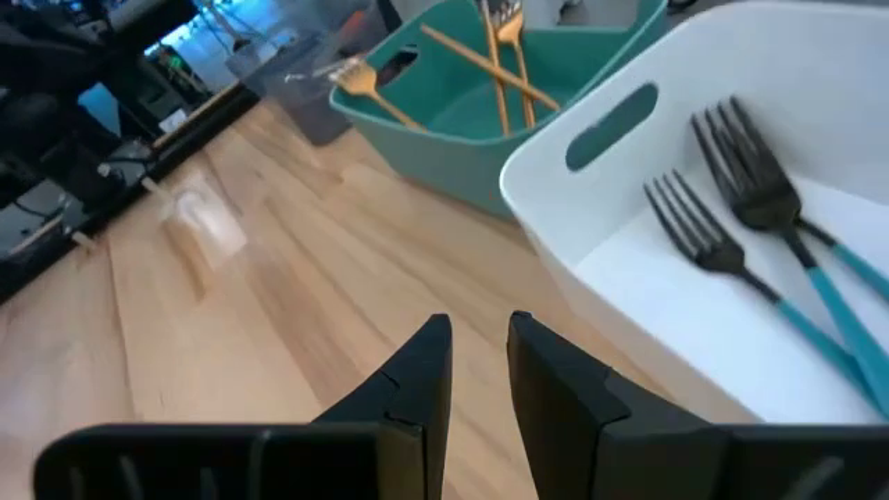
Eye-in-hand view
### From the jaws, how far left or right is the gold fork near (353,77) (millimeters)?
left 76

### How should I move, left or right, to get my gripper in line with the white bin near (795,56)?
right

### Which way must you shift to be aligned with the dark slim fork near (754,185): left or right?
right

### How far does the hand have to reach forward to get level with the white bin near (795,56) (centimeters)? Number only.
10.0

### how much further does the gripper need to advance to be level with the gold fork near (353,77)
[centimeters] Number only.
26.1

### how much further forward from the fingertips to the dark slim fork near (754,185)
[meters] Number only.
0.108

